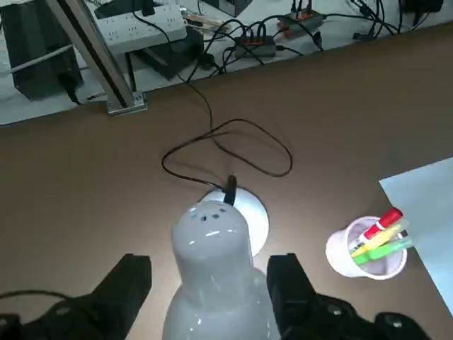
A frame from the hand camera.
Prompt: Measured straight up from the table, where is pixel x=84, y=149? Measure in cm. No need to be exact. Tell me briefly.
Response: It's 0 cm up.

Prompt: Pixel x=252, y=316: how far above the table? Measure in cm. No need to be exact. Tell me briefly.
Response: Its height is 30 cm.

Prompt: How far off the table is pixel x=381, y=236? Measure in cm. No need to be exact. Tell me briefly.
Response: Its height is 9 cm.

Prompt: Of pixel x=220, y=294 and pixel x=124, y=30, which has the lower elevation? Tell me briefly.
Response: It's pixel x=124, y=30.

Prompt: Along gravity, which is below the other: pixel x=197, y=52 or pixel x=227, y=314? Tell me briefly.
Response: Pixel x=197, y=52 is lower.

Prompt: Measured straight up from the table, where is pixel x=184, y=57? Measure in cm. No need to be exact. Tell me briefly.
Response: Its height is 3 cm.

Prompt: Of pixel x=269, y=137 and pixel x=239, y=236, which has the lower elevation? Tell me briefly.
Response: Pixel x=269, y=137 is lower.

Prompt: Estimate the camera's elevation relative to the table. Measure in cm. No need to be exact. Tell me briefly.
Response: It's 50 cm up.

